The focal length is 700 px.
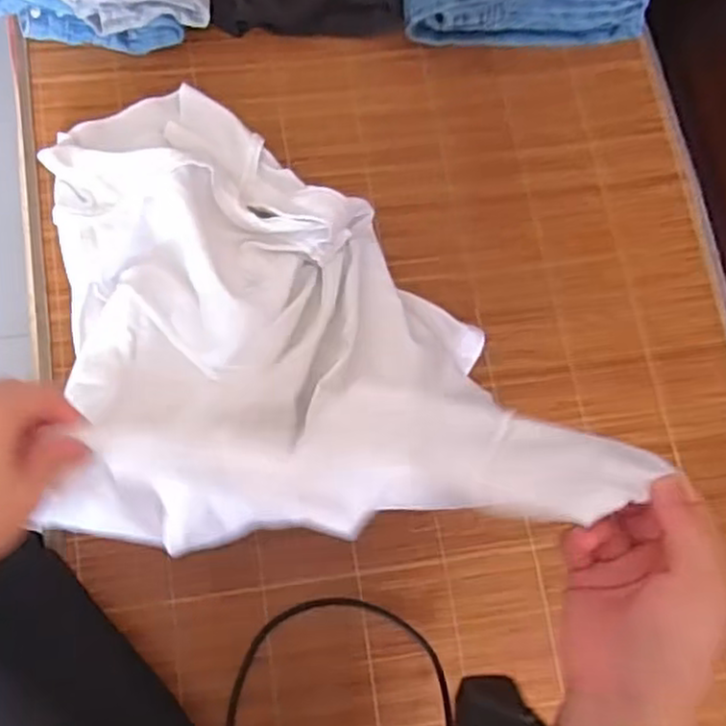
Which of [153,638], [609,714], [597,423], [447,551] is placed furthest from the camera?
[597,423]

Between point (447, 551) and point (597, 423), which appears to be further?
point (597, 423)

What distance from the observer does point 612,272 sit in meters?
0.654

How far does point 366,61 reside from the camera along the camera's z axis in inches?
26.60

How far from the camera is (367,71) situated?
675 millimetres

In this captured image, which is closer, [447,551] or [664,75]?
[447,551]

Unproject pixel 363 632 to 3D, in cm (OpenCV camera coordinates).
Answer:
(-0.3, 20.3, 52.0)

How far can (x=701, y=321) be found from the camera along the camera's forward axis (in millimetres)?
671

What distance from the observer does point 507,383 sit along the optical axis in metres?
0.615

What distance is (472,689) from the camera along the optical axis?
33.6cm

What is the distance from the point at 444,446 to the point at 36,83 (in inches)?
20.00

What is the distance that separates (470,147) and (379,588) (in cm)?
40.6

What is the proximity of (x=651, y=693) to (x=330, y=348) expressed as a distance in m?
0.303

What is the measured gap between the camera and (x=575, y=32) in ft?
2.361

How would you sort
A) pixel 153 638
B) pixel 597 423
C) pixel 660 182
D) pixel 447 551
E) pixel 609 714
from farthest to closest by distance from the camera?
pixel 660 182
pixel 597 423
pixel 447 551
pixel 153 638
pixel 609 714

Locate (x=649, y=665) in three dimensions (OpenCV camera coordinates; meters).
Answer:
(0.117, 0.129, 0.313)

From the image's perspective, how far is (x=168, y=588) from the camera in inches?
19.62

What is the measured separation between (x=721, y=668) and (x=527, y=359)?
0.903 feet

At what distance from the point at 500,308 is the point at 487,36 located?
26.7 cm

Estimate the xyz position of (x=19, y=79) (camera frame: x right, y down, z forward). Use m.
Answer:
(-0.307, -0.252, 0.595)

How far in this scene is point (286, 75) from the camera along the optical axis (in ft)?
2.148

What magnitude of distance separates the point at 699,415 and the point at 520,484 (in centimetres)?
37.5

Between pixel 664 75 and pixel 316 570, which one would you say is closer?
pixel 316 570
